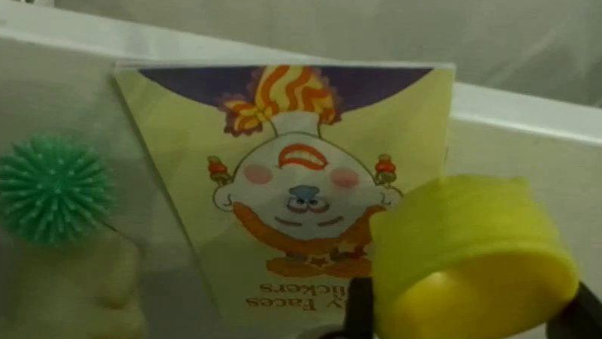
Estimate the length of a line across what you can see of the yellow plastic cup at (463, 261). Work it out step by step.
Real span ≈ 4.9 cm
Endpoints: (372, 268), (569, 254)
Span in pixels = sqrt((569 - 372)^2 + (268 - 254)^2) = 197 px
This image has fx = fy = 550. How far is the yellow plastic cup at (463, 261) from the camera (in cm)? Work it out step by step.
Distance from the camera = focal length * real span / span in pixels = 550 * 4.9 / 197 = 13.7 cm
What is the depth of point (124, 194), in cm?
20.9
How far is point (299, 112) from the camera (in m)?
0.173
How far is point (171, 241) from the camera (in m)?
0.232
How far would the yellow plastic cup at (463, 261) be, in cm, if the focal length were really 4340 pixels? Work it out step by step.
Distance from the camera = focal length * real span / span in pixels = 4340 * 4.9 / 197 = 107.9 cm
